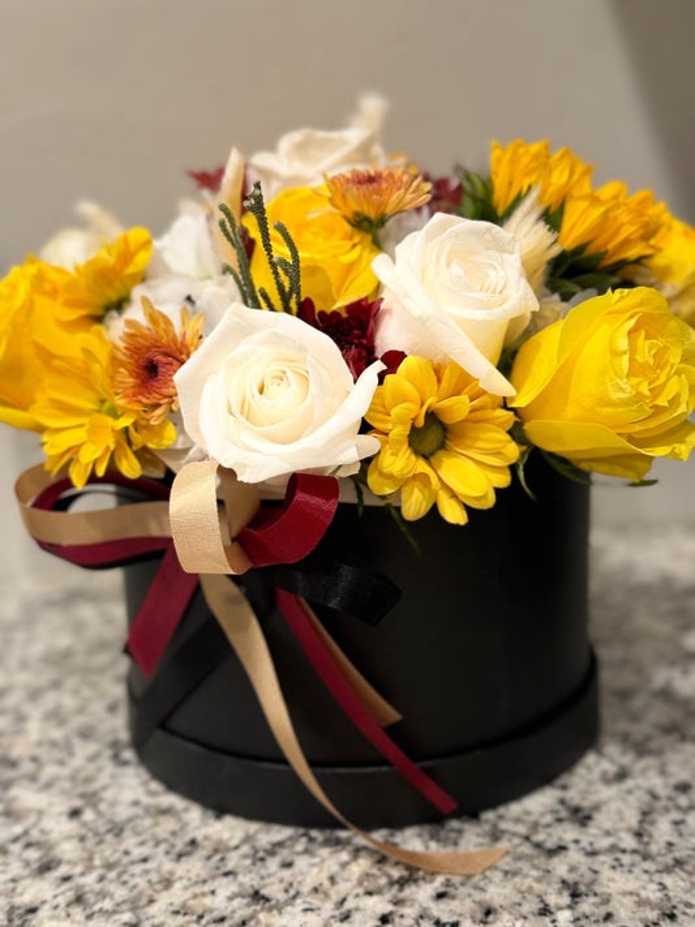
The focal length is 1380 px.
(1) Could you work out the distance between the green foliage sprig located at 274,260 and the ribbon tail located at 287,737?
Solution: 0.173 m
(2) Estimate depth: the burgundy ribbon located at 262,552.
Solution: About 0.485 m.
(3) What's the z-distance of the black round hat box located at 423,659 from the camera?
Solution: The camera is 0.513 m from the black round hat box located at 423,659.
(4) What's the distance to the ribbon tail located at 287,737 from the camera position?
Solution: Around 0.504 m.
